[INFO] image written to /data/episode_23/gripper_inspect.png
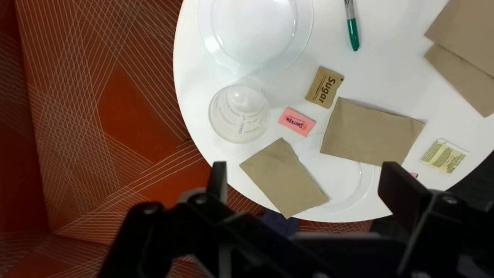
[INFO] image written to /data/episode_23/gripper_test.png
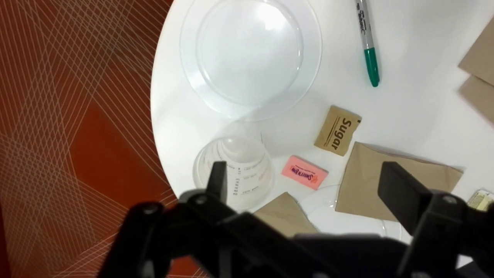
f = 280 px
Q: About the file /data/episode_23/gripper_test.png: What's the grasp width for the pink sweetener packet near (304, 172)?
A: 1.4in
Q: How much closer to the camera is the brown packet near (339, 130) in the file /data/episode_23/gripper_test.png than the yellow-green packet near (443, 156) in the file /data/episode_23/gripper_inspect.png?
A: 4.9in
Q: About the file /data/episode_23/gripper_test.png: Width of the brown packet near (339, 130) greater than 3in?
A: no
